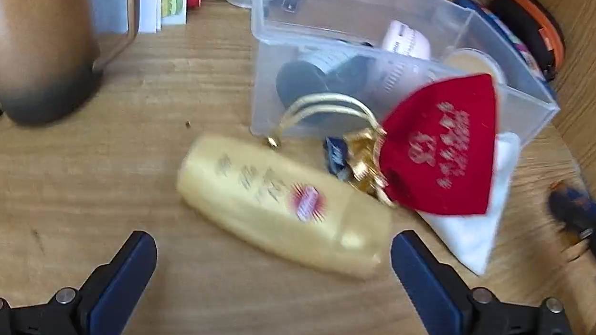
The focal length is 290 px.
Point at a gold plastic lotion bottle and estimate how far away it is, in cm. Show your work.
Location: (286, 208)
Endpoints: (269, 251), (304, 166)
Size in pixels = sqrt((304 - 269)**2 + (251 - 166)**2) = 92 px
True size ~ 4.4 cm
Depth = focal length * true size / size in pixels = 290 * 4.4 / 92 = 13.9 cm
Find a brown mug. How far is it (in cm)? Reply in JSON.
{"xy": [39, 76], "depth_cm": 12.7}
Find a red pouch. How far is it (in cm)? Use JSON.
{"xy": [437, 151], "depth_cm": 13.0}
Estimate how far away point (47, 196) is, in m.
0.128
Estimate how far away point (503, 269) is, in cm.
14.9
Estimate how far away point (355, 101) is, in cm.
15.4
